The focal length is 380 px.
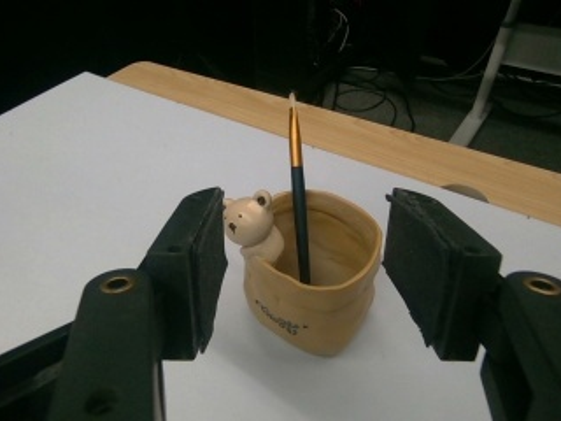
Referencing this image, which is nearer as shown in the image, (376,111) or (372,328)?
(372,328)

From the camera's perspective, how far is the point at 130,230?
0.33m

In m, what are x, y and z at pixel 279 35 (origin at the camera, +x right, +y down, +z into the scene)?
(-0.003, -0.653, 1.421)

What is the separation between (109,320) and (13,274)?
31.6cm

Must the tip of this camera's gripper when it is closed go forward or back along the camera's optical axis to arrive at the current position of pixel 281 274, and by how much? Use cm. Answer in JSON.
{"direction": "forward", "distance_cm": 8.2}

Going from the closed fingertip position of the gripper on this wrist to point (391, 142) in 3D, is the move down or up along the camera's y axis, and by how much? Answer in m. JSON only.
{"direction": "up", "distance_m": 0.082}

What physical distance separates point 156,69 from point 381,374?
1.810 ft

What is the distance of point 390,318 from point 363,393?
0.177 ft

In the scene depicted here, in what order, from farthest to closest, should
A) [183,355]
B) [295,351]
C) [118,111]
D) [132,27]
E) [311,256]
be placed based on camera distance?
[132,27] > [118,111] > [311,256] > [295,351] > [183,355]

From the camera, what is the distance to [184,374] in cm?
24.1

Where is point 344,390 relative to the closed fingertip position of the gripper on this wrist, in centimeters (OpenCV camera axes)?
(3.0, 10.1, 11.4)

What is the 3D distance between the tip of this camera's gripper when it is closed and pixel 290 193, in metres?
0.13

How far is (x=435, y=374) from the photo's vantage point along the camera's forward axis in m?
0.23

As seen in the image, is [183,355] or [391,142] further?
[391,142]

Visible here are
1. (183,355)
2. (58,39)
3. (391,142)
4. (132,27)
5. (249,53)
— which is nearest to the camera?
(183,355)

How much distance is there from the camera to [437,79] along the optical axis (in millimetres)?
1853

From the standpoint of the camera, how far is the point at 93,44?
98.1 cm

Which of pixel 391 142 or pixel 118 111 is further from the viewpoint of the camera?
pixel 118 111

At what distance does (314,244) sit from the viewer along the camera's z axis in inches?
10.38

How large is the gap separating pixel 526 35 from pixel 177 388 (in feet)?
5.27

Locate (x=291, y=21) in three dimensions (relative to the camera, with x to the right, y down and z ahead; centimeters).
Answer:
(4.2, -69.5, 140.0)

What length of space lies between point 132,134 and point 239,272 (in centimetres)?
24.6

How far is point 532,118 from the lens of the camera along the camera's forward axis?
163.5 centimetres

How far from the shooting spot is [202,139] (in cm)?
42.2

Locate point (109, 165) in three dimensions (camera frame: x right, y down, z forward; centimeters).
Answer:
(-18.2, -4.8, 40.2)

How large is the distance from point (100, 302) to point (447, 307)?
6.6 cm

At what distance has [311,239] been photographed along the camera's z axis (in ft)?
0.86
